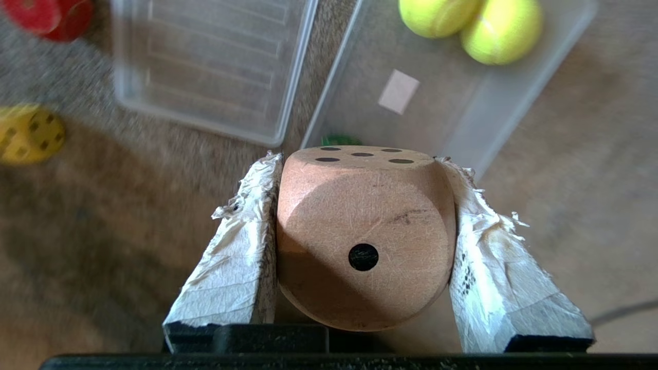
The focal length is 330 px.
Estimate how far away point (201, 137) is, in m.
0.409
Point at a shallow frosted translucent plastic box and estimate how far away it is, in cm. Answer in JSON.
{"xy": [208, 53], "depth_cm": 36.1}
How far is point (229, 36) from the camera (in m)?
0.354
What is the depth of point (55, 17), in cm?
30.1
